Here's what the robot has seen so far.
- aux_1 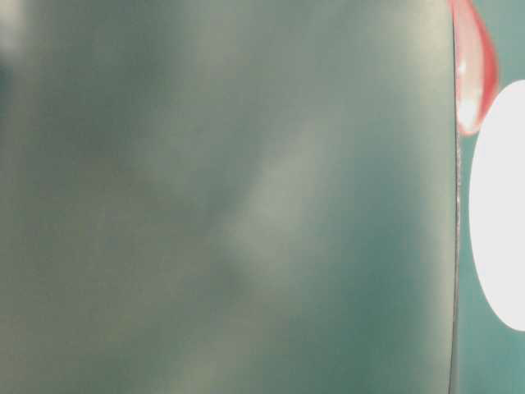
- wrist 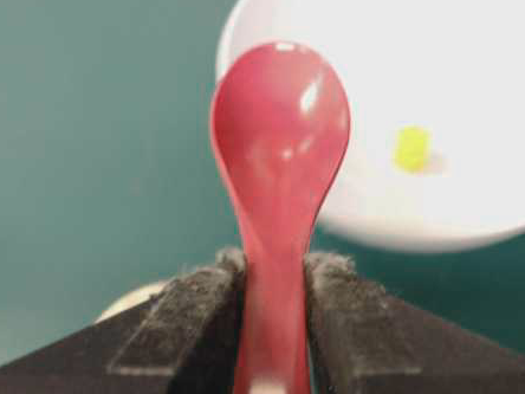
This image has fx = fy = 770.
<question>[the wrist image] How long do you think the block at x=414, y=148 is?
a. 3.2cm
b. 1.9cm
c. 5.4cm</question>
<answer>b. 1.9cm</answer>
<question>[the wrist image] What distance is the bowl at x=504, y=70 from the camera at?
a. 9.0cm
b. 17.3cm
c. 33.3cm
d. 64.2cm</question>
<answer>c. 33.3cm</answer>
